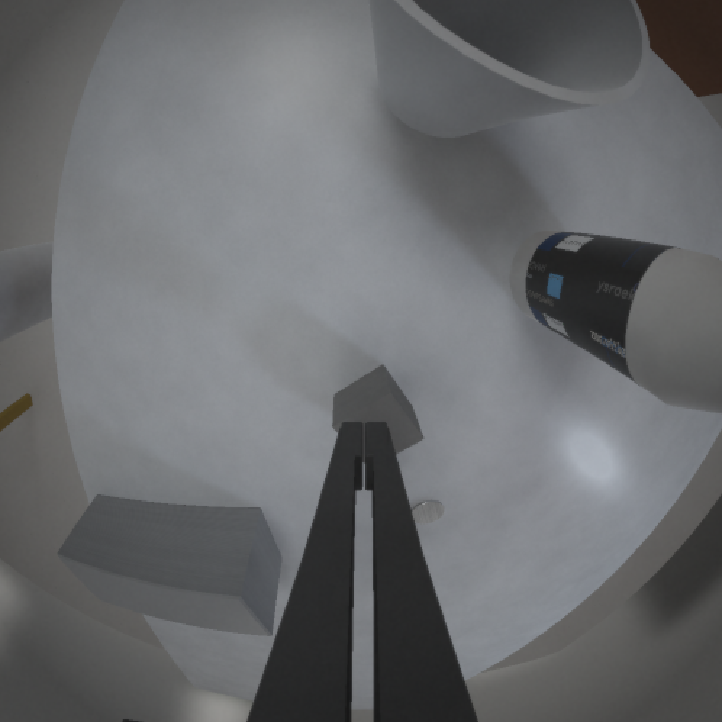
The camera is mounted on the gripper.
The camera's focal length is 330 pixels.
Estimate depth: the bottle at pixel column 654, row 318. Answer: Around 5.9 cm.
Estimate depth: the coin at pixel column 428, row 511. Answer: Around 19.2 cm.
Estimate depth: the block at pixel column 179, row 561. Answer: Around 14.3 cm.
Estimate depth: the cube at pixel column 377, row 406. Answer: Around 13.0 cm.
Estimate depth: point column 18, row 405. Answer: Around 94.2 cm.
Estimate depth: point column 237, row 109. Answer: Around 10.5 cm.
